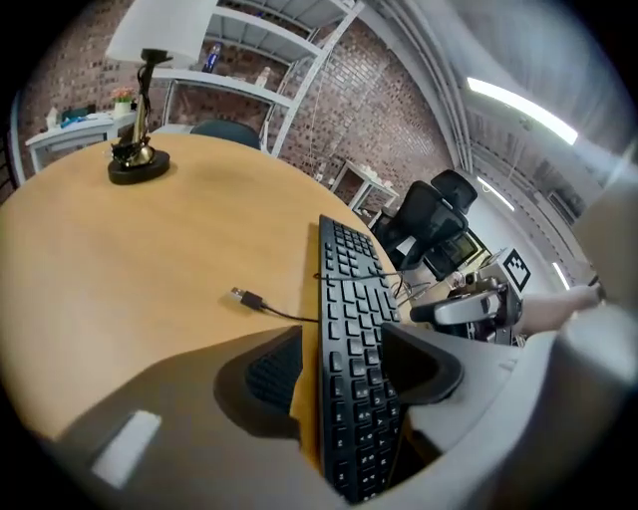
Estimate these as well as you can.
What's farther from the viewpoint: the spot at (339,117) or the keyboard @ (351,328)? the spot at (339,117)
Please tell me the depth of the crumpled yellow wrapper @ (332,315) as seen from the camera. This photo doesn't show any crumpled yellow wrapper.
